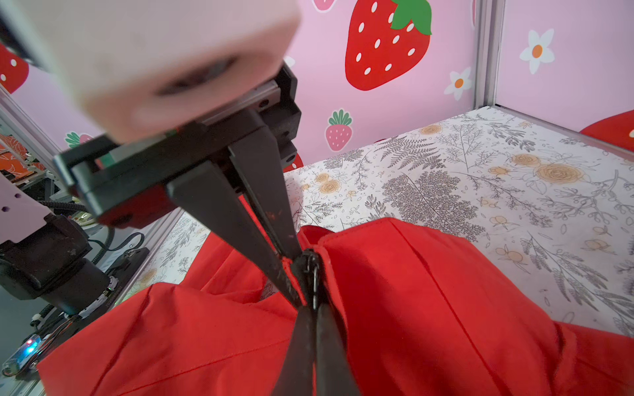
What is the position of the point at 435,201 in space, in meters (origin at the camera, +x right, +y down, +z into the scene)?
(0.169, 0.009, 0.307)

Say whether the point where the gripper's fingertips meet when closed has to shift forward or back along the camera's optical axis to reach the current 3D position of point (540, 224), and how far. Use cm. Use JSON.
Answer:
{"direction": "forward", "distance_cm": 13.8}

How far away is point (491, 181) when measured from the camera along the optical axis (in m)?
0.303

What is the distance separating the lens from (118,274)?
0.390m

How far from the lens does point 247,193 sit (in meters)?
0.099

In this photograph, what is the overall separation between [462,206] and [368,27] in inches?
15.12

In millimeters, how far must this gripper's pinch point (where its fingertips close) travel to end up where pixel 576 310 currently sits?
218

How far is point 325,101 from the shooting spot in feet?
1.724

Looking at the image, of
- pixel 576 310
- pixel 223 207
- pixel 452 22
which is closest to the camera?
pixel 223 207

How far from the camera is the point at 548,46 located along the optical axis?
0.379 metres

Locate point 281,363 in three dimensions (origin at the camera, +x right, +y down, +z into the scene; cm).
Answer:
(-2.1, 10.6, 14.9)

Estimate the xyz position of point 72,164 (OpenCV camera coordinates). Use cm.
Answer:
(-8.3, -1.0, 7.6)

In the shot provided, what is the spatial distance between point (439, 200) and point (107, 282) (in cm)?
52.2

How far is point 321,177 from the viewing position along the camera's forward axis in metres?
0.458

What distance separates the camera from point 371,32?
461 millimetres

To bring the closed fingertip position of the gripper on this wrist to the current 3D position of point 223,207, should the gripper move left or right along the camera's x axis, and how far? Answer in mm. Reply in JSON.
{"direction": "left", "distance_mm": 37}

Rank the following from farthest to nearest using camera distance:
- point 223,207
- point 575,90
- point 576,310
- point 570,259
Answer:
point 575,90 → point 570,259 → point 576,310 → point 223,207

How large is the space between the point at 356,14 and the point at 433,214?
0.398m

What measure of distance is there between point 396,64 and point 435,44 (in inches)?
3.47

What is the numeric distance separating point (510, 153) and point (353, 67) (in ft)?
1.087

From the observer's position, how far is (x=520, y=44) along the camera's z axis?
408mm

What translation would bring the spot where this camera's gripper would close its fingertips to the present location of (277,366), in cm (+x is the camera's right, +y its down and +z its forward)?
(-2.4, 5.6, 5.3)

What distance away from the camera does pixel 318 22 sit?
447 mm

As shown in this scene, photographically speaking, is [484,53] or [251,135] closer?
[251,135]

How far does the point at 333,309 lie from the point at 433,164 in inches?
14.06

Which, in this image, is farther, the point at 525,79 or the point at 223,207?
the point at 525,79

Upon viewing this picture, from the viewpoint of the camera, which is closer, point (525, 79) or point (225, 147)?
point (225, 147)
